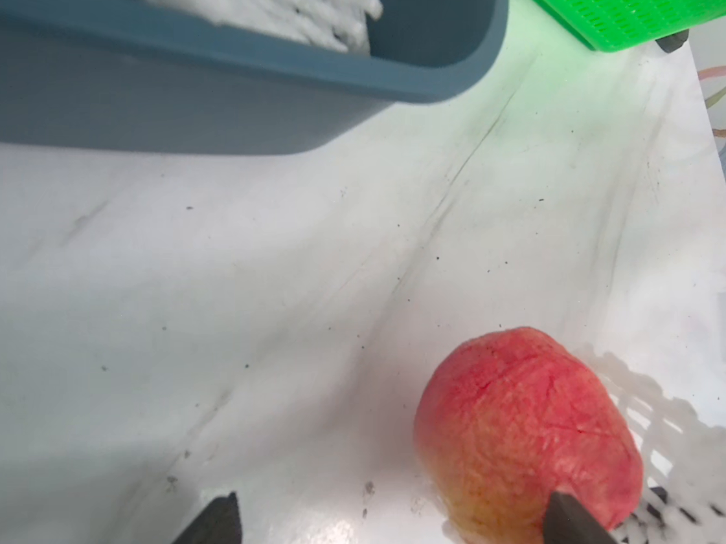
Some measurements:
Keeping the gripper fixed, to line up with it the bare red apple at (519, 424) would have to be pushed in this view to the left.
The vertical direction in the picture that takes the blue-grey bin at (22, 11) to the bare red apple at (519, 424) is down.
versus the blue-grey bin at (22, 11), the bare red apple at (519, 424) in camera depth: farther
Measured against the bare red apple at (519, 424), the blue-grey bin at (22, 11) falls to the left in the image.
